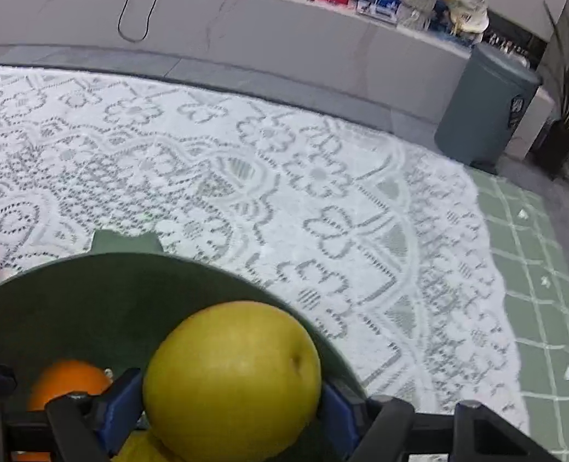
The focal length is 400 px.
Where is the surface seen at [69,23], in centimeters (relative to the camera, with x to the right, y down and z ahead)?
(-82.4, -87.5, 134.7)

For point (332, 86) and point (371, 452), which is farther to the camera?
point (332, 86)

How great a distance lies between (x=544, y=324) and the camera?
31.7cm

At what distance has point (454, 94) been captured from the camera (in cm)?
131.2

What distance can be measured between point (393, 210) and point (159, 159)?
213 mm

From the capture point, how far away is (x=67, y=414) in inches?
3.01

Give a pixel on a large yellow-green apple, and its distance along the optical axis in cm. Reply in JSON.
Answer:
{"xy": [234, 383], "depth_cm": 10.6}

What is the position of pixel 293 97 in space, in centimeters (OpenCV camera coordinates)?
(3.9, -46.5, 137.6)

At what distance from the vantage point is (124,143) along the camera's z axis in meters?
0.36

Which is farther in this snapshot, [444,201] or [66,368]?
[444,201]

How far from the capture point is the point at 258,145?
0.39m

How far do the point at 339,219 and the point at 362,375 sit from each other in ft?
0.45

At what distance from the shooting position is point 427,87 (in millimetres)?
1402

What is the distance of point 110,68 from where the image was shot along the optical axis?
4.335 ft

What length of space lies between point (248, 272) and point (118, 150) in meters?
0.17

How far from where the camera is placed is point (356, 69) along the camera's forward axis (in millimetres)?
1407

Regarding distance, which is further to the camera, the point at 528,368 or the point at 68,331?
the point at 528,368

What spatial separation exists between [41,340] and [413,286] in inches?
10.11

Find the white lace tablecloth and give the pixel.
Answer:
(182, 159)
